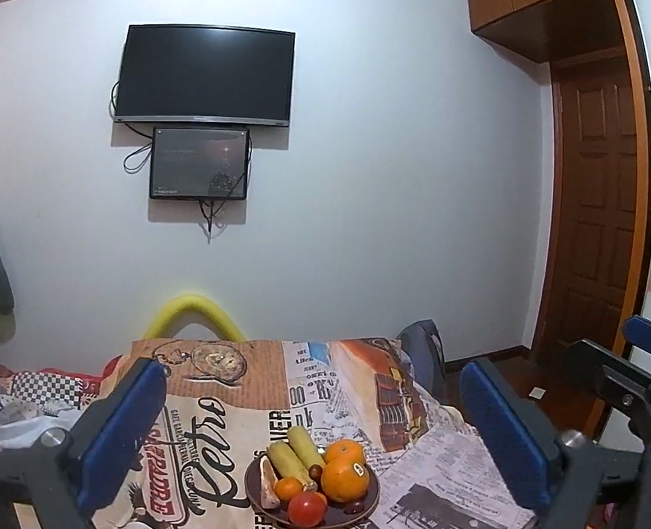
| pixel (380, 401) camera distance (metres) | 0.706 |
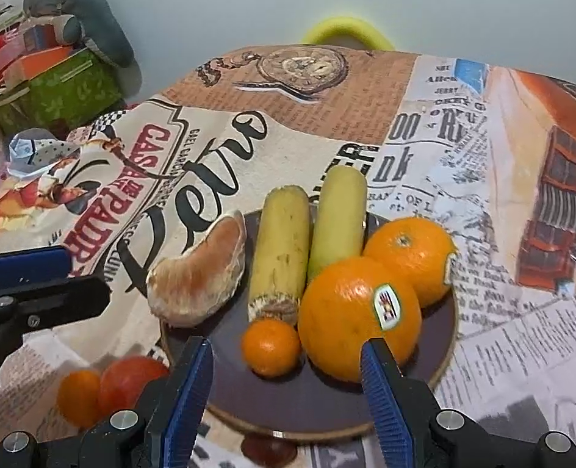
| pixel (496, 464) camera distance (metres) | 0.060 |
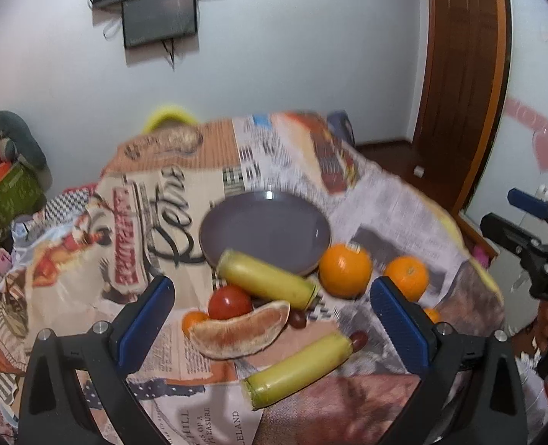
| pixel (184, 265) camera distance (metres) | 0.308 |
